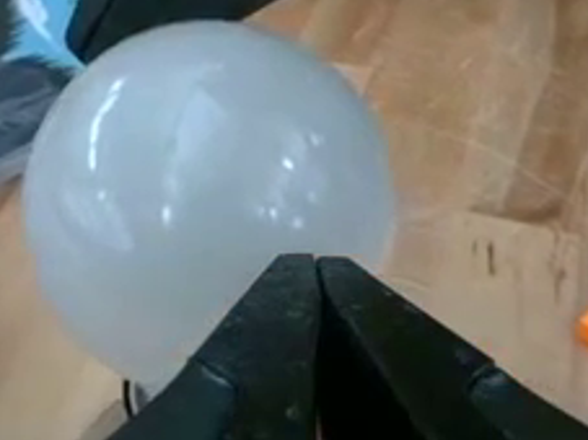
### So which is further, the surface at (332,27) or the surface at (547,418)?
The surface at (332,27), it's more distant.

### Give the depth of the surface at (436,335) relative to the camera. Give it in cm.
It's 8.2 centimeters away.

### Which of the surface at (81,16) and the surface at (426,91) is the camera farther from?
The surface at (426,91) sits farther back.

